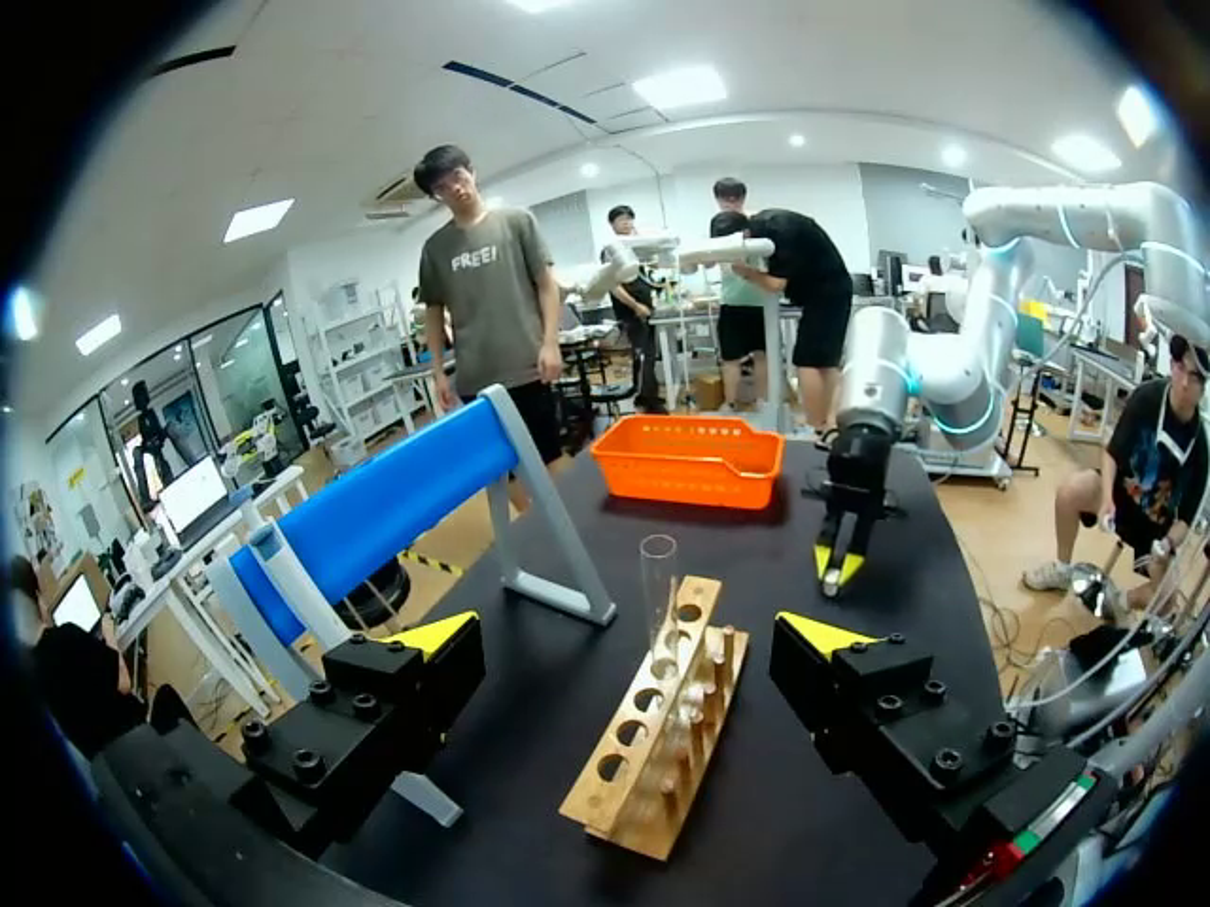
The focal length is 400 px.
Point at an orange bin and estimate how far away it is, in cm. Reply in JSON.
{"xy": [708, 462], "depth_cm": 56.1}
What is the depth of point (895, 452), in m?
0.655
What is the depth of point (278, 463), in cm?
132.3
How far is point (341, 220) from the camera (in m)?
2.836
